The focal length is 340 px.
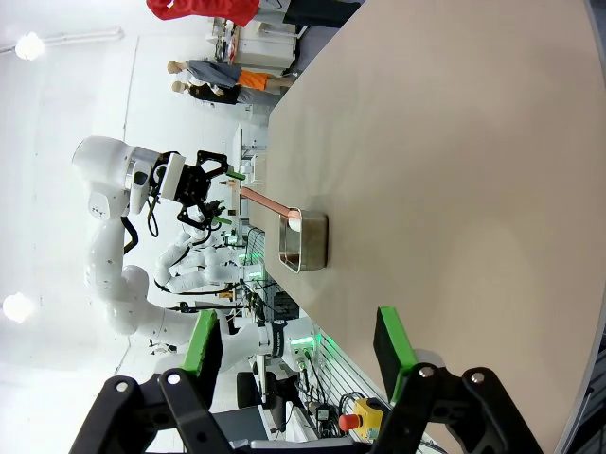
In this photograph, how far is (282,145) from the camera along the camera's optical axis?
40.25 inches

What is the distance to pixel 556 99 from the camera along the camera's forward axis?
192mm

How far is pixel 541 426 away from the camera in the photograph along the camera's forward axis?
0.192 meters

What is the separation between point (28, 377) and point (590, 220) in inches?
198.24

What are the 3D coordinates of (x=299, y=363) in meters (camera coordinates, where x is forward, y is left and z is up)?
(1.105, 0.013, -0.436)

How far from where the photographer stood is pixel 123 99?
384.9cm

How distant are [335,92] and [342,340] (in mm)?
454

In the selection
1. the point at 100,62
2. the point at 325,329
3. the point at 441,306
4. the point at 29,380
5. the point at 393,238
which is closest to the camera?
the point at 441,306

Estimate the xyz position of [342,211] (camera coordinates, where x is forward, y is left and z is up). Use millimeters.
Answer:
(590, -66, 39)

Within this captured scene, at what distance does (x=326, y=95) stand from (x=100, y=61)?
4.626 meters

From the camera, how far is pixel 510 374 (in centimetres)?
23.5

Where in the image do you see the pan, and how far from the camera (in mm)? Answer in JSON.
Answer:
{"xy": [303, 240], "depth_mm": 623}

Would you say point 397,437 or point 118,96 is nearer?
point 397,437

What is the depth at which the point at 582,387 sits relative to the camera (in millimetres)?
165

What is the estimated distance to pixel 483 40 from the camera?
256mm

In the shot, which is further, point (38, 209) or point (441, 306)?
point (38, 209)

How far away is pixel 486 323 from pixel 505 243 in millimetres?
74

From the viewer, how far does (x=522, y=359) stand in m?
0.225
